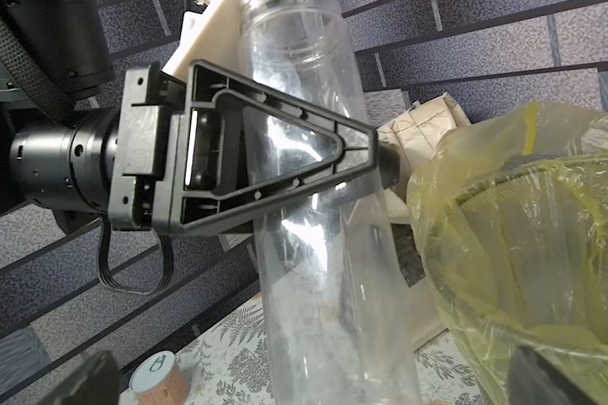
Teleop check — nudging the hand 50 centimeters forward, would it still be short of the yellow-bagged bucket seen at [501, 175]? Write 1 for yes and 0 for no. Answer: 0
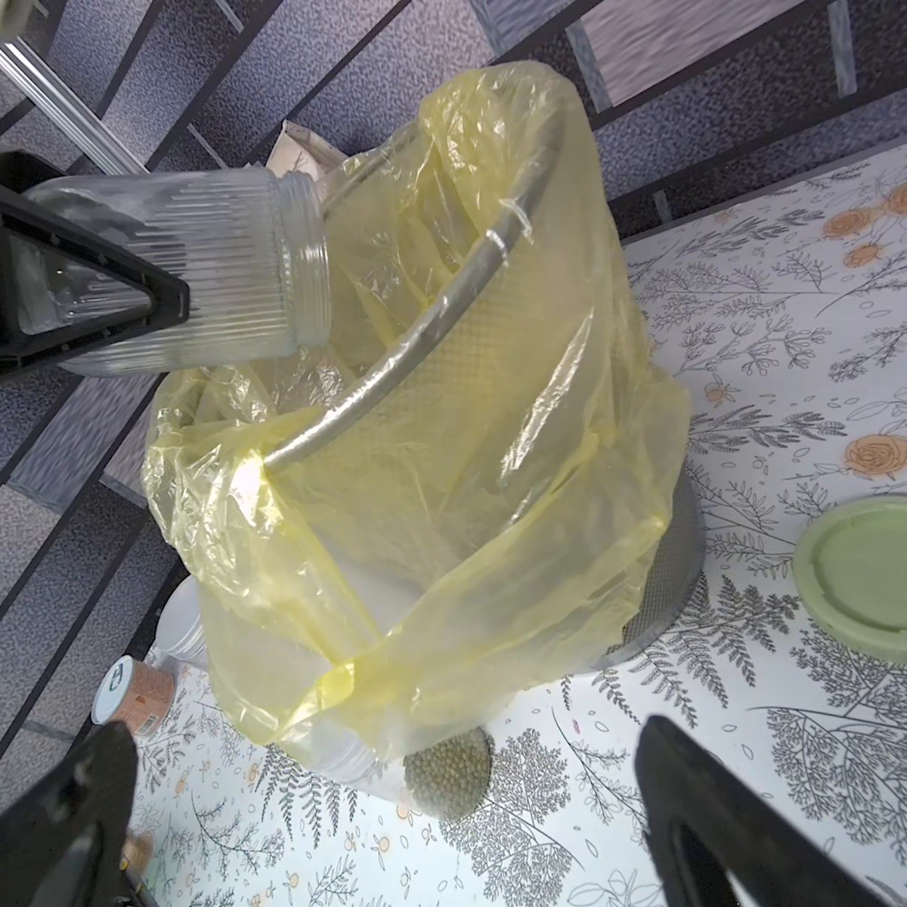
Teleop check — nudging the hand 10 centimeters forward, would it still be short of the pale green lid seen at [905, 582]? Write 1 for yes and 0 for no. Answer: 1
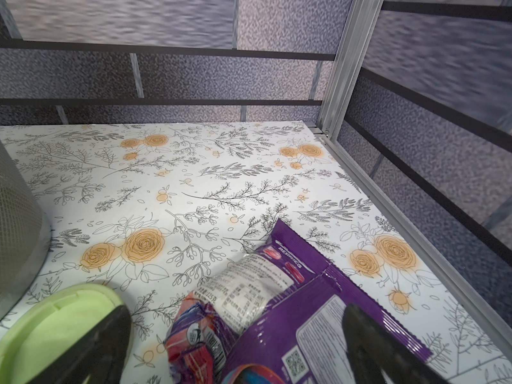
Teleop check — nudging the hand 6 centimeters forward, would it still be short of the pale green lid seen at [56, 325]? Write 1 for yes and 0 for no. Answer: 0
